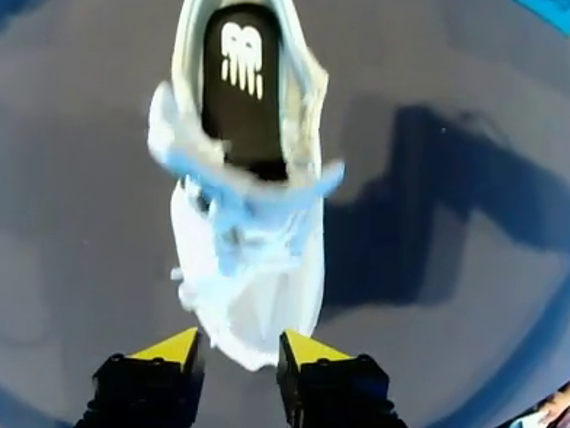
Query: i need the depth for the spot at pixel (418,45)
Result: 0.260 m
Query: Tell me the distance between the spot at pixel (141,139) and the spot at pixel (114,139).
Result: 0.026 m
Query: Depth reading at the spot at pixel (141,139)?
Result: 0.229 m
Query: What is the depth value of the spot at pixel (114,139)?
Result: 0.226 m
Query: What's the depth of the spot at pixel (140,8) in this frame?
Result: 0.221 m
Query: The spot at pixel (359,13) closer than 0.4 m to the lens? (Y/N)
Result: Y
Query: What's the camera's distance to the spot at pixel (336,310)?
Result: 0.258 m
